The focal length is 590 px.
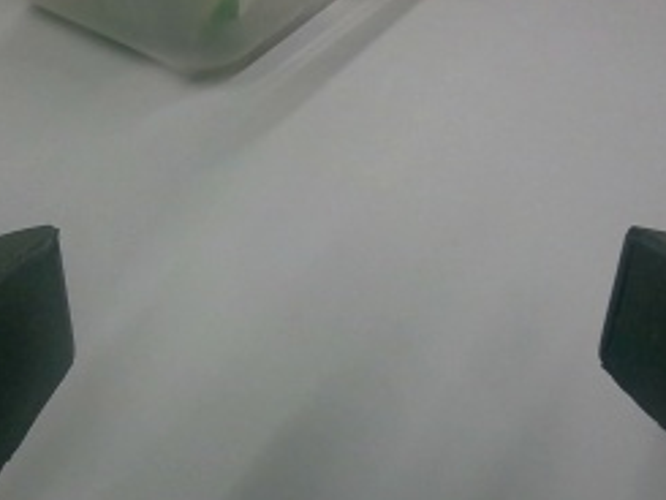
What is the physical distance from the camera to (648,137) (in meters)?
0.190

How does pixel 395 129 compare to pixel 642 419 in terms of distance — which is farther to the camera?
pixel 395 129

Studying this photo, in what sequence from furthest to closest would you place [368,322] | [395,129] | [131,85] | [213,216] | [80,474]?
[131,85] → [395,129] → [213,216] → [368,322] → [80,474]

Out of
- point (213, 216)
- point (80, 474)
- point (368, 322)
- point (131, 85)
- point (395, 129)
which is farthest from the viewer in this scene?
point (131, 85)

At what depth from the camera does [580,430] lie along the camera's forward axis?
0.130 m

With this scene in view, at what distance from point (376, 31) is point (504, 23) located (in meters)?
0.049

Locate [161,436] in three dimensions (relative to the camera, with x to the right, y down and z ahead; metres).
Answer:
(-0.040, 0.043, 0.133)

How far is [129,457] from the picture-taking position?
130mm

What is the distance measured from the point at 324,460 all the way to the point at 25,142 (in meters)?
0.157

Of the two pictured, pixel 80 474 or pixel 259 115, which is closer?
pixel 80 474

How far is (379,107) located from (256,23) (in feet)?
0.179

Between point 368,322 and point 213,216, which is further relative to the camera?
point 213,216

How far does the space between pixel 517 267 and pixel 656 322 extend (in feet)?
0.249

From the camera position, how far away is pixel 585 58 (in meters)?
0.218

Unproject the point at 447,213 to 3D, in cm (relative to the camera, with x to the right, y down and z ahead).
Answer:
(3.3, -1.1, 17.4)

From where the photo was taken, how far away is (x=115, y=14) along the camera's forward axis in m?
0.212

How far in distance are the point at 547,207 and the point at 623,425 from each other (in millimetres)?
66

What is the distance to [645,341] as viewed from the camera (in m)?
0.086

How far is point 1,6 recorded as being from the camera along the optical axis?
0.270m

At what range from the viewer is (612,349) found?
0.303 feet

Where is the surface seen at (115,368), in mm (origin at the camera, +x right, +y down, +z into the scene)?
(-55, 30, 145)

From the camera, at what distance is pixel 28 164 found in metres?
0.198

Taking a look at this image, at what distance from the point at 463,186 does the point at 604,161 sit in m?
0.044
